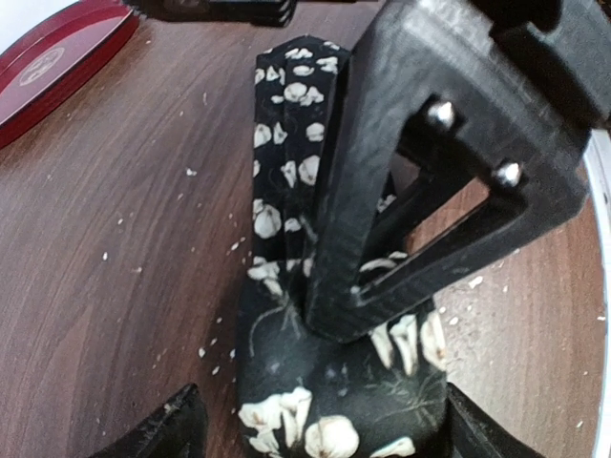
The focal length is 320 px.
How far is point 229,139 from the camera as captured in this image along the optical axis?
0.178m

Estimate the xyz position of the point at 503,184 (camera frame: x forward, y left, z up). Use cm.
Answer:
(6.4, -4.3, 1.2)

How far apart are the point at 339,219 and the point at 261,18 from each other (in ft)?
0.208

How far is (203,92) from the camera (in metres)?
0.201

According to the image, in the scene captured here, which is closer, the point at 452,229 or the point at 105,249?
the point at 452,229

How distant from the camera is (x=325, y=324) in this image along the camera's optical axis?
0.279ft

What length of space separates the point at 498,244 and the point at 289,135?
126mm

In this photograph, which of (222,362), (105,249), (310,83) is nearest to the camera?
(222,362)

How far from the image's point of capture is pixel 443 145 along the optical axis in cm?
6.9

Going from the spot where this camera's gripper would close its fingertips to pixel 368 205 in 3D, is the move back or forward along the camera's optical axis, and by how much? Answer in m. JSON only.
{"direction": "back", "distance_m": 0.024}

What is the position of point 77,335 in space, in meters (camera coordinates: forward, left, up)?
(0.129, 0.122, -0.050)

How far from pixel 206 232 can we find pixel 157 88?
142mm

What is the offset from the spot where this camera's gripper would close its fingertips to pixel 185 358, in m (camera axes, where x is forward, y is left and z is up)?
(0.033, 0.057, 0.000)

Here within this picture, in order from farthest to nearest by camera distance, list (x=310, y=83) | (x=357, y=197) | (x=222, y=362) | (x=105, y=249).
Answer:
(x=310, y=83), (x=105, y=249), (x=222, y=362), (x=357, y=197)

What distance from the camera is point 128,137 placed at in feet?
0.610

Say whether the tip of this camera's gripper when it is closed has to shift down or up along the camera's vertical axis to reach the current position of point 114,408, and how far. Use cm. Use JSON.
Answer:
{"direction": "down", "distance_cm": 2.7}

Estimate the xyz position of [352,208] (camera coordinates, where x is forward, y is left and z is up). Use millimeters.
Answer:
(71, -8, 7)

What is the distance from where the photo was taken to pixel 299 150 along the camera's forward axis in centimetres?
16.0

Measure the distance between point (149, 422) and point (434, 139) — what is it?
0.099 m

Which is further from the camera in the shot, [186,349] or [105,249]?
[105,249]

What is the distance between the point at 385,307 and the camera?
8.2 centimetres

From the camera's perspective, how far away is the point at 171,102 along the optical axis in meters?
0.198

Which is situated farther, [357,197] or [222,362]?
[222,362]

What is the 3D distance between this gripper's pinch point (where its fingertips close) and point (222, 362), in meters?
0.051

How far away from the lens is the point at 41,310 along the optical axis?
13.4 cm

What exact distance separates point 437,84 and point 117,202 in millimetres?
176

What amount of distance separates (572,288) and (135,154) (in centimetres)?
26.8
